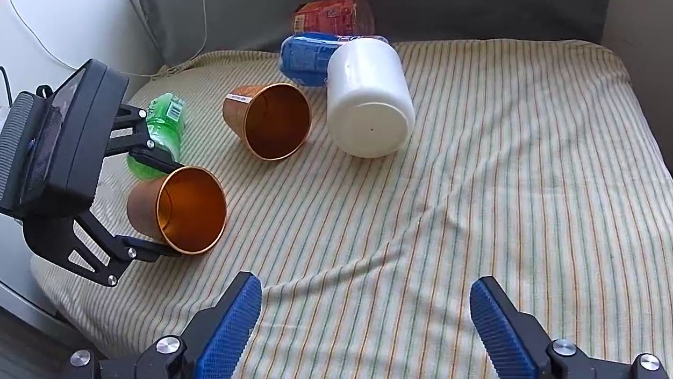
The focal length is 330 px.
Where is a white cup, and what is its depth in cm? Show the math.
Position in the image: (371, 110)
Opposite edges: (327, 98), (410, 98)
Size in the image = 410 - 327 = 83 px
Actual size ≈ 6.4 cm
Depth = focal length * actual size / size in the image = 330 * 6.4 / 83 = 25.4 cm
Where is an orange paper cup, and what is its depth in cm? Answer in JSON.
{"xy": [269, 118], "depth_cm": 31.9}
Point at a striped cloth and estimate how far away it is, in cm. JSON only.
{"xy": [529, 176], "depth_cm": 23.1}
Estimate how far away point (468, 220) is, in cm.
22.1
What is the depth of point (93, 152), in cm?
12.4
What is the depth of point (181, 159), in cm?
35.9
